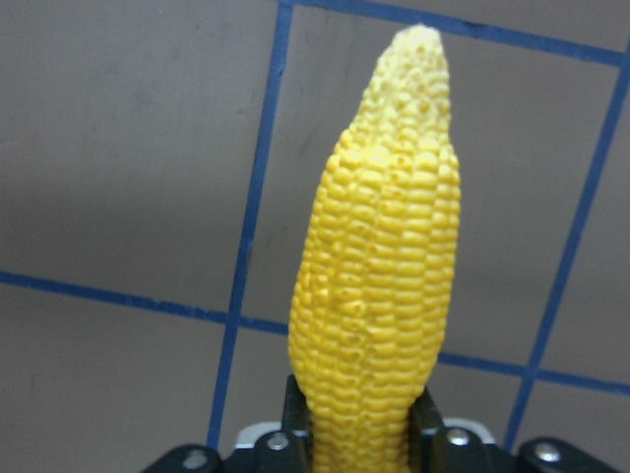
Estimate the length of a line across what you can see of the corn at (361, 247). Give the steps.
Physical size ≈ 4.1 cm
Opposite edges: (306, 238), (453, 264)
Apparent size = √((453 − 306)² + (264 − 238)²) = 149 px
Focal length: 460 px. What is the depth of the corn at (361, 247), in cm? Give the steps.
Distance from the camera = focal length × physical size / apparent size = 460 × 4.1 / 149 = 12.7 cm
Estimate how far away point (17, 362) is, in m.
0.393
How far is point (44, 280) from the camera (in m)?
0.375
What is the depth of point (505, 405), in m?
0.396
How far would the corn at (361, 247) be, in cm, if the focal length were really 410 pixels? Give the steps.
Distance from the camera = focal length × physical size / apparent size = 410 × 4.1 / 149 = 11.3 cm
